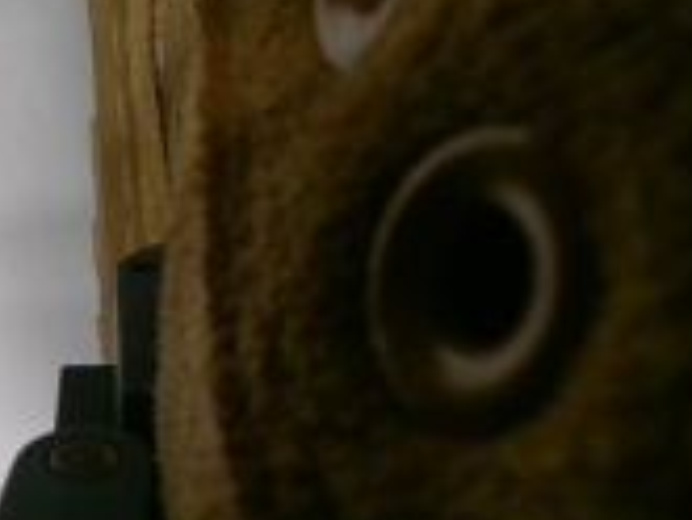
Estimate how far the surface at (90, 266) lies from the surface at (65, 304) in the physical scene. Measure in centimetres. Round it. Reply in plain English.
Answer:
The surface at (90, 266) lies at a distance from the surface at (65, 304) of about 1 cm.
Please determine how far apart the surface at (39, 249) and the surface at (27, 69) are. Measure in centimetres. Round it. Reply in plain English.
Answer:
The straight-line distance between the surface at (39, 249) and the surface at (27, 69) is 4 cm.
Find the distance between the surface at (90, 266) and the camera. Measure in centimetres. Round it. Reply in plain English.
Answer:
The surface at (90, 266) appears at a camera distance of 18 cm.
In this picture, how far from the camera is the surface at (27, 23) (centimetres)? Round it. Reply in plain English.
Answer:
The depth at the surface at (27, 23) is 16 cm.
Is the surface at (27, 69) at less than 40 cm from the camera?
Answer:
yes
